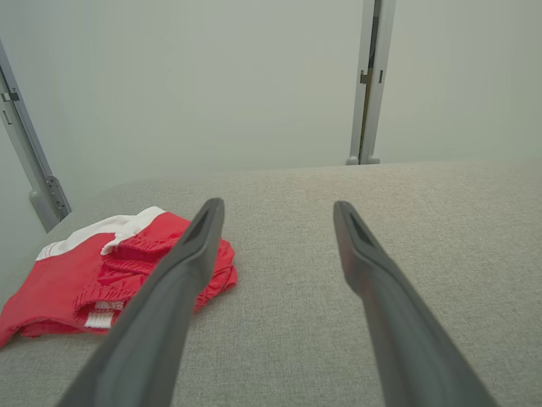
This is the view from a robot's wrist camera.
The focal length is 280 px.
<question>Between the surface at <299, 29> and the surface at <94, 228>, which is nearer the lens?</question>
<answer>The surface at <94, 228>.</answer>
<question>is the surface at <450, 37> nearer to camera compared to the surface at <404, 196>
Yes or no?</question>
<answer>No.</answer>
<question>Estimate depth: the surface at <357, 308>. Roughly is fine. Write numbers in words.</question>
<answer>Twenty-five centimetres.</answer>
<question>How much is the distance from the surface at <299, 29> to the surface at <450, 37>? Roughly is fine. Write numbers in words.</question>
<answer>Forty-three centimetres.</answer>
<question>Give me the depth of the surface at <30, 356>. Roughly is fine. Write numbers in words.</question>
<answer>Twenty-two centimetres.</answer>
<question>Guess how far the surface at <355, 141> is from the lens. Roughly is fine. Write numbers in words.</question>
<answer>Eighty-nine centimetres.</answer>
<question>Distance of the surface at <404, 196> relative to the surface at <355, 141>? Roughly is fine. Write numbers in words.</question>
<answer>Fifty-three centimetres.</answer>
